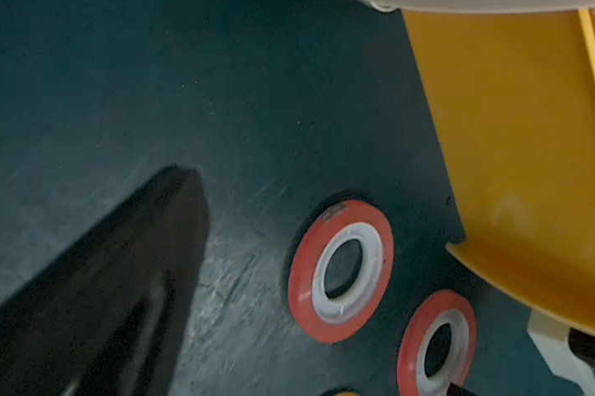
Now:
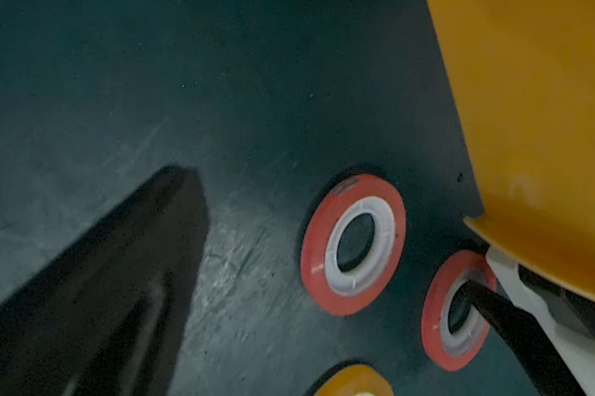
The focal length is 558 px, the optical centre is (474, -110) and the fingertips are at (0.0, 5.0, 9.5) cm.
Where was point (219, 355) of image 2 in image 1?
[206, 386]
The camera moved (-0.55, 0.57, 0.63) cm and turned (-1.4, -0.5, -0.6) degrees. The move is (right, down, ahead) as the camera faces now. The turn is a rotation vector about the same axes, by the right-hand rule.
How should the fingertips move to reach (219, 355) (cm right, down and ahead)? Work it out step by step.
In image 1: (206, 386)
Lens distortion: small
Corrected for the turn = (206, 386) rotated by (1.4, 0.5, 0.6) degrees = (213, 357)
Disparity in x = 213 - 219 = -6 px, too small to triangulate
Estimated depth ≈ 21.8 cm
Right of the camera ≈ -10.0 cm
Down from the camera ≈ 17.1 cm
Offset = (right, down, depth) - fingertips = (-10.0, 17.1, 21.8) - (0.0, 5.0, 9.5) = (-10.0, 12.1, 12.3) cm
Between the fingers? no
